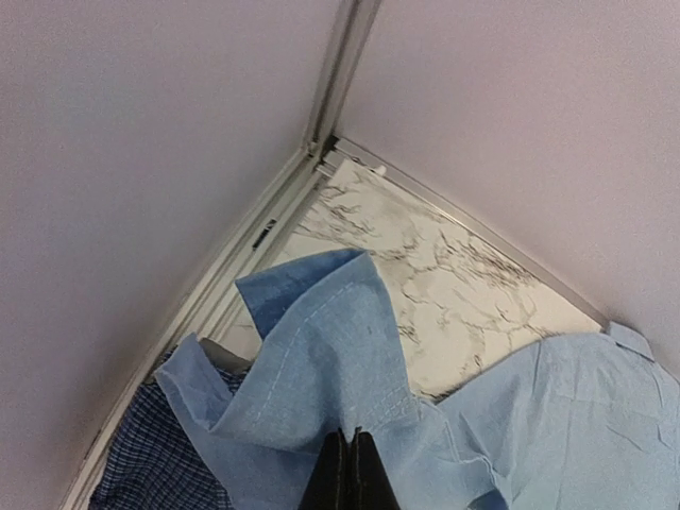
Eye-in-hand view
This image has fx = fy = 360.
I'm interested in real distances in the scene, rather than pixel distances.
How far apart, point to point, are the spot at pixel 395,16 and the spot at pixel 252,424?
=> 359 millimetres
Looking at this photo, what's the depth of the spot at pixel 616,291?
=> 424 millimetres
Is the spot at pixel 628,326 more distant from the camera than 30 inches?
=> No
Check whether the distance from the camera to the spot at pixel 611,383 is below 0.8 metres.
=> Yes
